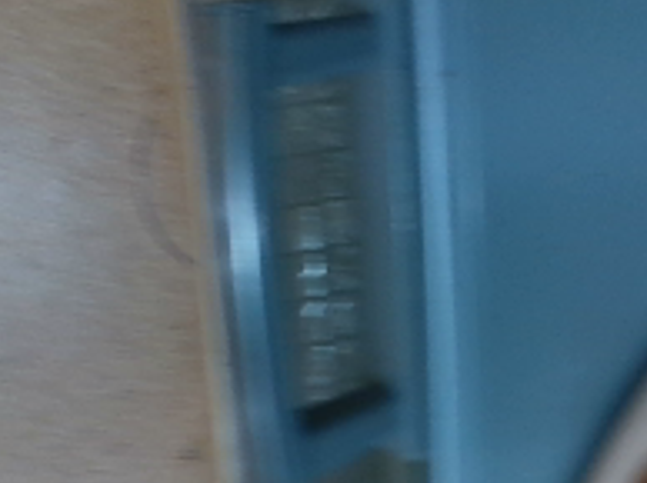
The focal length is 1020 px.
[request] Give me the depth of the surface at (295,451).
[A] 10.1 in [B] 5.0 in [C] 2.5 in
[reply] [A]
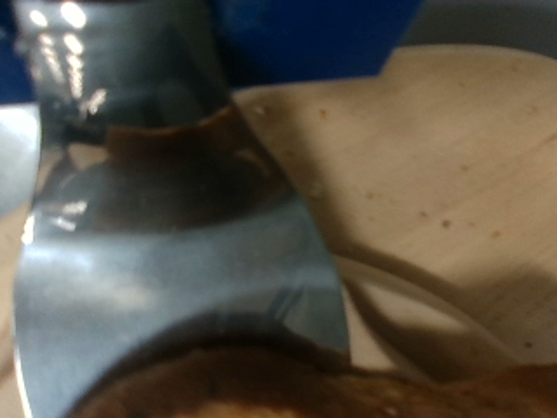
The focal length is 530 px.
[request] Give me the depth of the surface at (338,122).
[A] 1.2 in [B] 3.8 in [C] 0.6 in [D] 2.1 in
[reply] [B]
